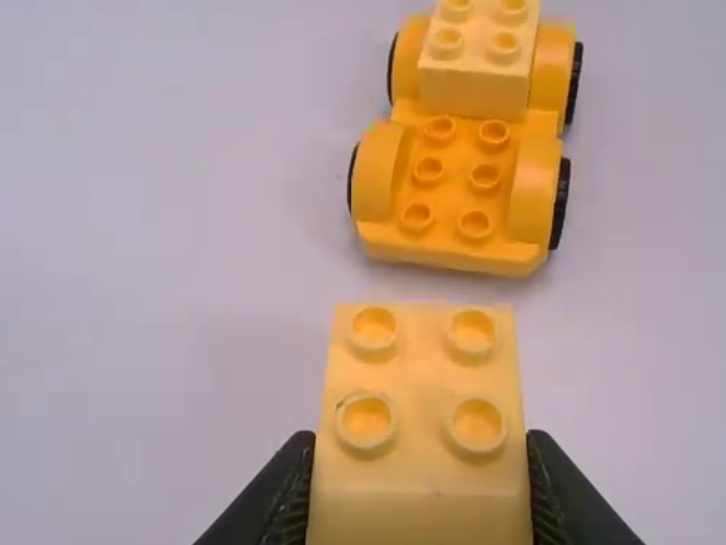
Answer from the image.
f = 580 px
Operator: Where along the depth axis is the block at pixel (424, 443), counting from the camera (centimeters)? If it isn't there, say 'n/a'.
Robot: 8.7
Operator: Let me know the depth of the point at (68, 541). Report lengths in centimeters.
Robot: 15.4
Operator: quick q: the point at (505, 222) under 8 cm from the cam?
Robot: no
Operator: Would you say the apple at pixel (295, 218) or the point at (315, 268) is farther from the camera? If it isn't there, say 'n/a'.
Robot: n/a
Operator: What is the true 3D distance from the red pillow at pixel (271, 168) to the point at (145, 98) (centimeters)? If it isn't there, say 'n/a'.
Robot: n/a
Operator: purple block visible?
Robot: no
